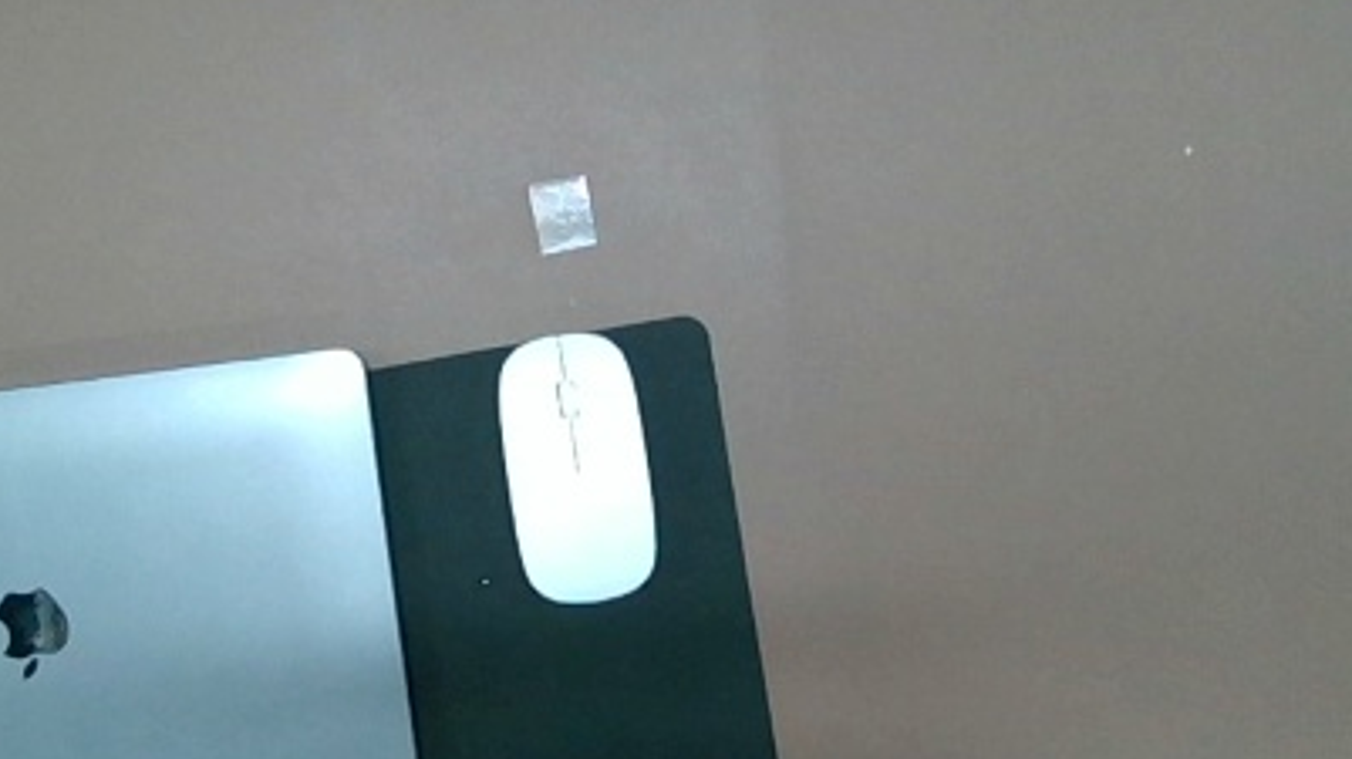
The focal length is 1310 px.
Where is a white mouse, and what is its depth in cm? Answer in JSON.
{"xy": [571, 423], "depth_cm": 55.3}
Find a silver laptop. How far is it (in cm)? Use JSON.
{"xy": [48, 629], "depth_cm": 55.0}
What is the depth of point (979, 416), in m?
0.56
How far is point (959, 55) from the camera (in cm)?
54.8
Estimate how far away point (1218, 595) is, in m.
0.56
